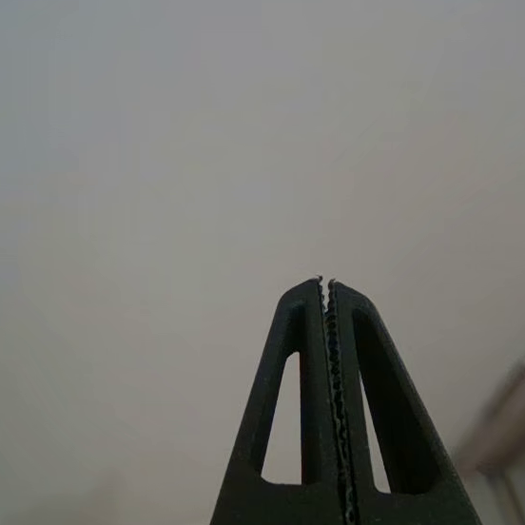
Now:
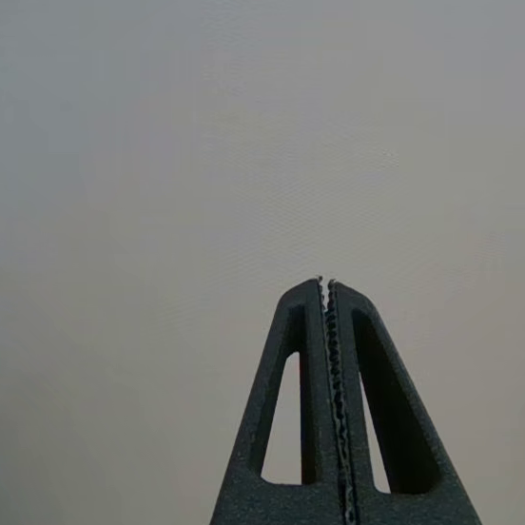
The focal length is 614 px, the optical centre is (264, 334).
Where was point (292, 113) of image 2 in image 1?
[83, 91]
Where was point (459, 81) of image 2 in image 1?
[280, 49]
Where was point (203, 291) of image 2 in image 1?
[9, 281]
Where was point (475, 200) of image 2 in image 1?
[304, 169]
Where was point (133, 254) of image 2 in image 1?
out of view
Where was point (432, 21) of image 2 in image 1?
out of view
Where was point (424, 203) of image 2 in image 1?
[250, 175]
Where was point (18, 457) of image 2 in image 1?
out of view
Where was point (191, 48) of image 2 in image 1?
out of view
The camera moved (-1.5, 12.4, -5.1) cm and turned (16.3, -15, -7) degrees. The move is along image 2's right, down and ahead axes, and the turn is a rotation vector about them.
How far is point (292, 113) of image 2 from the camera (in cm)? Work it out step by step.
In image 1: (83, 91)
Lens distortion: small
Corrected for the turn = (83, 91) rotated by (-16.3, 15, 7) degrees = (273, 274)
Disparity in y = 274 - 113 = 161 px
Pixels from centre = 274 - 334 = -60 px
Depth = (focal length * move down - pixels from centre * move ahead) / disparity = (614 * 12.4 - (-60) * (-5.1)) / 161 = (7613.6 - 306) / 161 = 7307.6 / 161 = 45.4 cm
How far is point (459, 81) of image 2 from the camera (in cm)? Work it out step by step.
In image 1: (280, 49)
Lens distortion: small
Corrected for the turn = (280, 49) rotated by (-16.3, 15, 7) degrees = (462, 247)
Disparity in y = 247 - 81 = 166 px
Pixels from centre = 247 - 334 = -87 px
Depth = (focal length * move down - pixels from centre * move ahead) / disparity = (614 * 12.4 - (-87) * (-5.1)) / 166 = (7613.6 - 443.7) / 166 = 7169.9 / 166 = 43.2 cm
